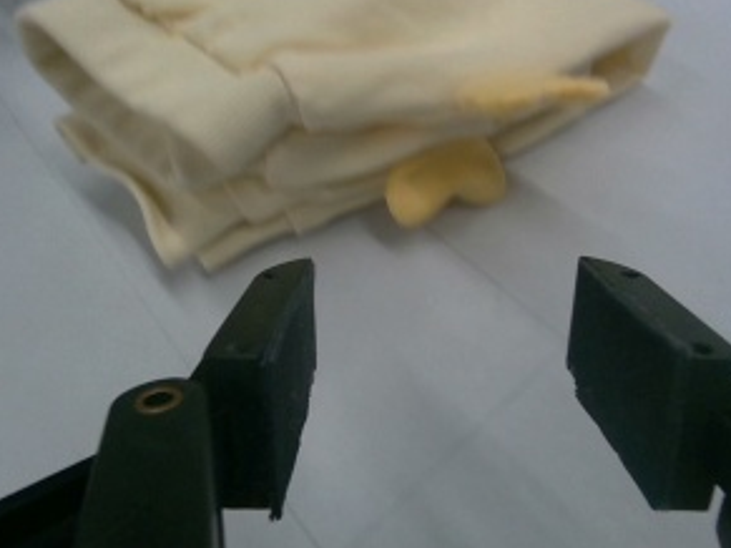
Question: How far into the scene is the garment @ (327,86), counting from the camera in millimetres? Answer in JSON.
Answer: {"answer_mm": 151}

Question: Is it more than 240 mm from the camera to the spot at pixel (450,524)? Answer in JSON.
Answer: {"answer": false}

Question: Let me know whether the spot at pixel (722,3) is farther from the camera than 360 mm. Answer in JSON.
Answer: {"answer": false}

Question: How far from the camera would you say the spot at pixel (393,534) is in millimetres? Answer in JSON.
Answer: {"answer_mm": 145}

